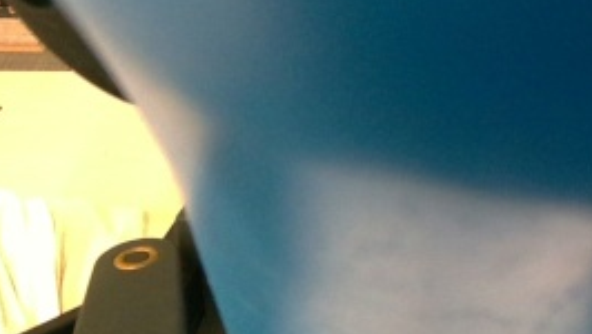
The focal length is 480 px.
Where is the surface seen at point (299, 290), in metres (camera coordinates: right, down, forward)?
(0.001, 0.016, 0.065)

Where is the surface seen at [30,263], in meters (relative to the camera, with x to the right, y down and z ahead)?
(-0.202, 0.074, 0.393)

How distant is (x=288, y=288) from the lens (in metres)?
0.066

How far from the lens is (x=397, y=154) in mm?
46

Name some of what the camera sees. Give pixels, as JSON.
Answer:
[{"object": "blue bottle", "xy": [495, 99]}]

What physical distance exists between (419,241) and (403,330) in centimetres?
1.8

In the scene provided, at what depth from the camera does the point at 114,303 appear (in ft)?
0.235

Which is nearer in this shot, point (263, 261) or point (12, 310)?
point (263, 261)

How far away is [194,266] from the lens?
3.43 inches

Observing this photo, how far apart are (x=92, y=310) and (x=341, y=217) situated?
0.040 m

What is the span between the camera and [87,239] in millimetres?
414

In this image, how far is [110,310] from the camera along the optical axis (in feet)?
0.230

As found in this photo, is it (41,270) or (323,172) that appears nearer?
(323,172)

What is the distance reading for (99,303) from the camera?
2.82 inches

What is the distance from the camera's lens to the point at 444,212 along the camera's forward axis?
0.050 metres

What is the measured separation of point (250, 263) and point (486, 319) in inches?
1.24

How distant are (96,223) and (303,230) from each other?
0.403 meters
